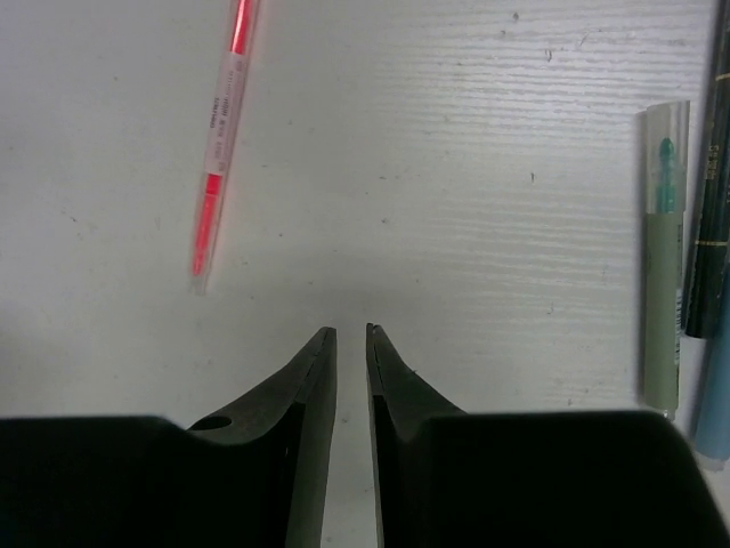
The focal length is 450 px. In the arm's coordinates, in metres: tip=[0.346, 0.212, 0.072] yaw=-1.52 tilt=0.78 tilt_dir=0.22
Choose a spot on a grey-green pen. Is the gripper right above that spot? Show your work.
Grey-green pen: pixel (667, 120)
Where the gripper would land: (373, 310)
Gap right in the picture ≈ 0.108 m
Gap up in the picture ≈ 0.071 m
Picture right, in the arm's axes = (cos(yaw), sin(yaw)) = (cos(-1.52), sin(-1.52)) = (0.051, -0.999)
Picture up, in the arm's axes = (-sin(yaw), cos(yaw)) = (0.999, 0.051)
Move = gap right × picture right + gap up × picture up = 0.108 × (0.051, -0.999) + 0.071 × (0.999, 0.051) = (0.076, -0.104) m
Target = tip + move = (0.346, 0.212) + (0.076, -0.104) = (0.422, 0.108) m
Length of the move = √(0.076² + (-0.104)²) = 0.129 m
Lined up (within 0.02 m)? 0.129 ≥ 0.02, so no
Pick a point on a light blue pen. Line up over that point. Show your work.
Light blue pen: pixel (713, 422)
Where the gripper would land: (373, 310)
Gap right in the picture ≈ 0.132 m
Gap up in the picture ≈ -0.042 m
Picture right, in the arm's axes = (cos(yaw), sin(yaw)) = (cos(-1.52), sin(-1.52)) = (0.051, -0.999)
Picture up, in the arm's axes = (-sin(yaw), cos(yaw)) = (0.999, 0.051)
Move = gap right × picture right + gap up × picture up = 0.132 × (0.051, -0.999) + (-0.042) × (0.999, 0.051) = (-0.035, -0.134) m
Target = tip + move = (0.346, 0.212) + (-0.035, -0.134) = (0.311, 0.078) m
Length of the move = √((-0.035)² + (-0.134)²) = 0.138 m
Lined up before the move (within 0.02 m)? 0.138 ≥ 0.02, so no
